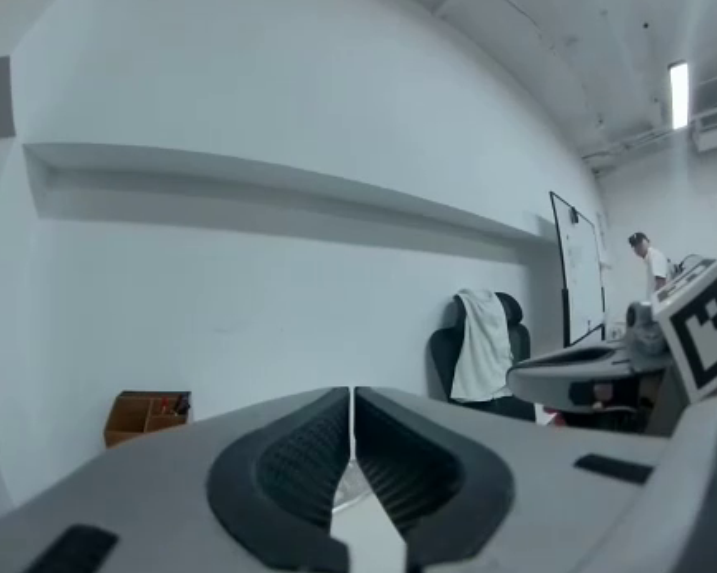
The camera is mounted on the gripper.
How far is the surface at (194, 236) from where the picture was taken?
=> It's about 25.2 in away.
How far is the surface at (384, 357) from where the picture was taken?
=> It's about 36.4 in away.
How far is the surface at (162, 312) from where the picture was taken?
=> It's about 22.8 in away.
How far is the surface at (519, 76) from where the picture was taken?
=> It's about 68.7 in away.
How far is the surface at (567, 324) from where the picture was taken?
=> It's about 47.7 in away.
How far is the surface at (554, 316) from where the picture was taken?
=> It's about 72.0 in away.
